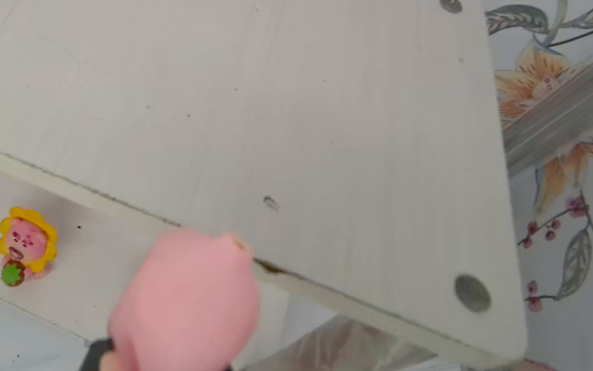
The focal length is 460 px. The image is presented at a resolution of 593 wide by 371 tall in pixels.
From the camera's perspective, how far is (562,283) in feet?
2.053

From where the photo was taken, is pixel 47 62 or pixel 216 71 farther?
pixel 216 71

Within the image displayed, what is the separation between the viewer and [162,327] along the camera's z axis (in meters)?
0.082

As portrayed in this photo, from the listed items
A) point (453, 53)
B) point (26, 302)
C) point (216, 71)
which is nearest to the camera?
point (216, 71)

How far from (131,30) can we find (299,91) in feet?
0.279

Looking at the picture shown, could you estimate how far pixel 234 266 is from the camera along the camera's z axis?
0.302ft

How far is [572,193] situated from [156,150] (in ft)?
1.884

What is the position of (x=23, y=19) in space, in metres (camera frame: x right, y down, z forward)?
(-0.126, -0.072, 0.182)

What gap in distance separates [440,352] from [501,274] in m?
0.037

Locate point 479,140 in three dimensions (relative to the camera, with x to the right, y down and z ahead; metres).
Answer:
(0.078, -0.022, 0.244)

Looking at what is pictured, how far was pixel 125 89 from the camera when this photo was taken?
186mm

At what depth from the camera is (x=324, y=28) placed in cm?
24.7

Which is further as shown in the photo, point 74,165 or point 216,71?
point 216,71

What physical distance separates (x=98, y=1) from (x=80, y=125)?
7.2cm

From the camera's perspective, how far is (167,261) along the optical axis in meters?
0.088

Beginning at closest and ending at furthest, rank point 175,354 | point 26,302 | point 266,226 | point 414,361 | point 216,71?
point 175,354, point 266,226, point 216,71, point 414,361, point 26,302

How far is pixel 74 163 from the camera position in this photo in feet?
0.536

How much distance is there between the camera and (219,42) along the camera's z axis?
0.713ft

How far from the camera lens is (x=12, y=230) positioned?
0.353 m

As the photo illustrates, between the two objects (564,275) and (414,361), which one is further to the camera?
(564,275)

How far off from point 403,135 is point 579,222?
46.5 centimetres

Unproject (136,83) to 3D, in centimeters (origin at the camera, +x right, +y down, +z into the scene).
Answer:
(-7.0, -4.2, 18.9)

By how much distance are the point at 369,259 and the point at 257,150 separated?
5.6 cm
